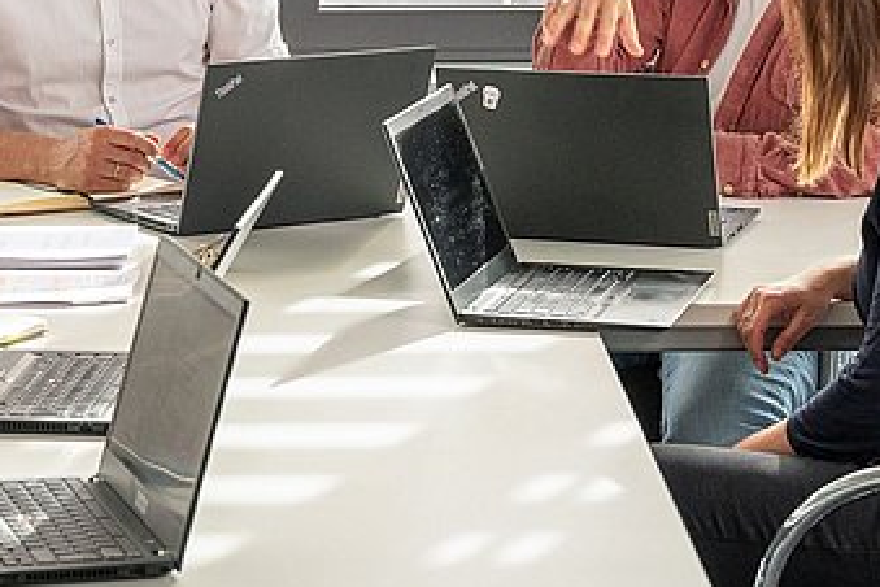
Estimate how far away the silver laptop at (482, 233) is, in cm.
271.7
